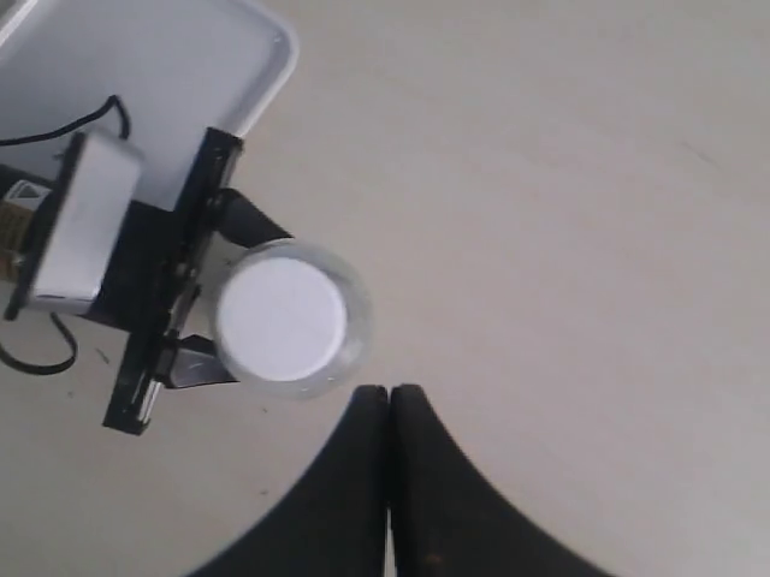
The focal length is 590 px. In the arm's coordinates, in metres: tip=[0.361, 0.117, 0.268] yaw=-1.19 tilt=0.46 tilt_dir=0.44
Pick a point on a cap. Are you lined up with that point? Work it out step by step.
Cap: at (283, 315)
Spot straight below the gripper: (389, 354)
Gap right in the picture ≈ -0.034 m
Gap up in the picture ≈ 0.025 m
Picture right, in the arm's axes = (cos(yaw), sin(yaw)) = (cos(-1.19), sin(-1.19)) = (0.372, -0.928)
Picture up, in the arm's axes = (-sin(yaw), cos(yaw)) = (0.928, 0.372)
Move = gap right * picture right + gap up * picture up = -0.034 * (0.372, -0.928) + 0.025 * (0.928, 0.372) = (0.011, 0.041) m
New position = tip + move = (0.361, 0.117) + (0.011, 0.041) = (0.372, 0.158) m
Length of the move = sqrt(0.011^2 + 0.041^2) = 0.042 m
Lined up (within 0.02 m)? 0.042 >= 0.02, so no
